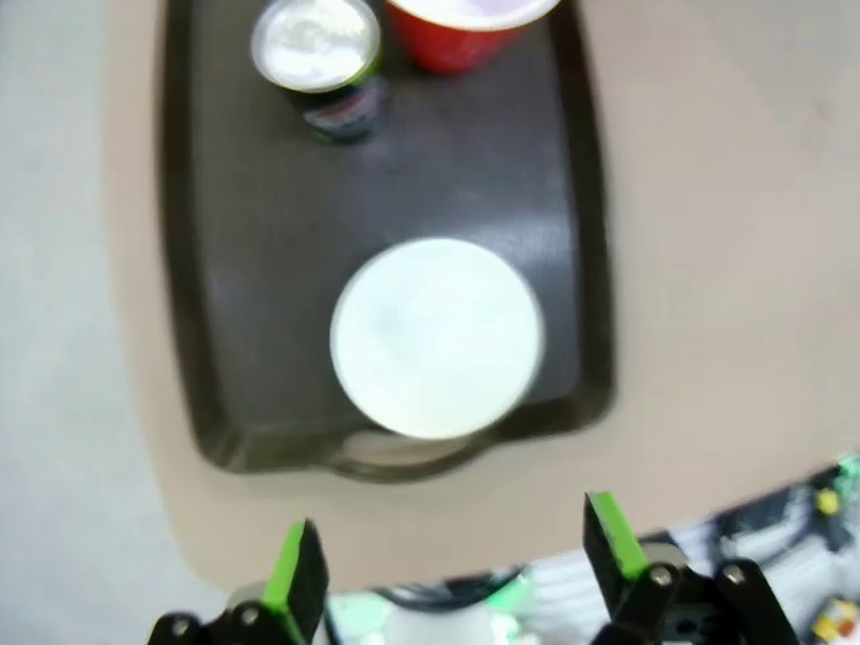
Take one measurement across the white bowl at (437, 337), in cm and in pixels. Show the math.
Actual span ≈ 11.7 cm
Edge pixels: (332, 361), (543, 338)
Apparent span = sqrt((543 - 332)^2 + (361 - 338)^2) = 212 px
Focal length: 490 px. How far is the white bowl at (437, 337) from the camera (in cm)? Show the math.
Depth = focal length * actual span / apparent span = 490 * 11.7 / 212 = 27.0 cm
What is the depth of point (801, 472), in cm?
42.5
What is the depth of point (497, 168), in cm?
31.0
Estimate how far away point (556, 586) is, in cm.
55.4
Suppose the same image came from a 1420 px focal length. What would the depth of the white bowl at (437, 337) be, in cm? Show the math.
Depth = focal length * actual span / apparent span = 1420 * 11.7 / 212 = 78.4 cm
